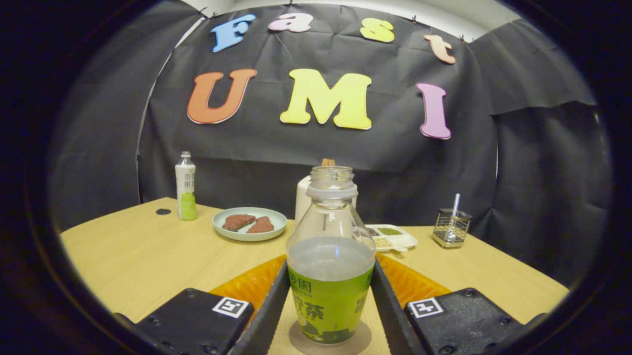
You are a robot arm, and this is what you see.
line length the pale green plate at (x=227, y=230) to point (x=394, y=309)	0.440 meters
farther one between the pale green plate at (x=227, y=230) and the dark cloth wall at (x=398, y=161)	the dark cloth wall
3D distance between point (x=371, y=197) and the dark cloth wall at (x=398, y=161)	0.189 meters
the shallow white divided tray at (x=401, y=240) depth (from camera)	0.427 meters
